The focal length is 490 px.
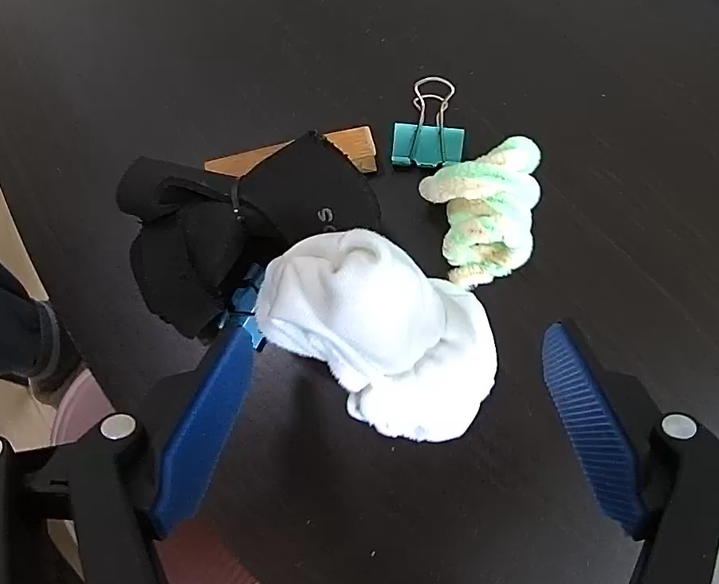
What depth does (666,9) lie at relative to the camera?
18.4cm

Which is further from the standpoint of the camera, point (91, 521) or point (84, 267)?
point (84, 267)

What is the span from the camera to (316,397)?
157mm

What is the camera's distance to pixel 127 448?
74 mm

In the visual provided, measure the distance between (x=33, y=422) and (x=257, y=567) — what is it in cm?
57.8

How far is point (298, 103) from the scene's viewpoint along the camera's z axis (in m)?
0.18

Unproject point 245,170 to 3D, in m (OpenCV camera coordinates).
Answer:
(-0.040, -0.041, 0.162)

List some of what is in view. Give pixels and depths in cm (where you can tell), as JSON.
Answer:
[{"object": "green-and-cream fuzzy twist", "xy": [487, 211], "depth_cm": 13.8}, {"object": "wooden block", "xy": [351, 150]}, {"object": "crumpled white cloth", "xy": [387, 326], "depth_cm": 11.3}, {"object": "teal binder clip", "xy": [428, 143], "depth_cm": 16.4}]

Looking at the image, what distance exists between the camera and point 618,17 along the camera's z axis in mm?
184

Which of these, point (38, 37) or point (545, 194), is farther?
point (38, 37)

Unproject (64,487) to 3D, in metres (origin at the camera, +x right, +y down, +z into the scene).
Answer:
(-0.051, 0.036, 0.069)

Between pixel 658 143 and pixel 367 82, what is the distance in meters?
0.12

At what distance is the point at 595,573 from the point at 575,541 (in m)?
0.02

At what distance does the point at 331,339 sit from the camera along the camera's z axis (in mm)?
114

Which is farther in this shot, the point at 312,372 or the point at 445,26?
the point at 445,26

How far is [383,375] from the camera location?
4.87 inches

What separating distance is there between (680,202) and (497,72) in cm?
9.3

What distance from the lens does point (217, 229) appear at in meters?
0.14
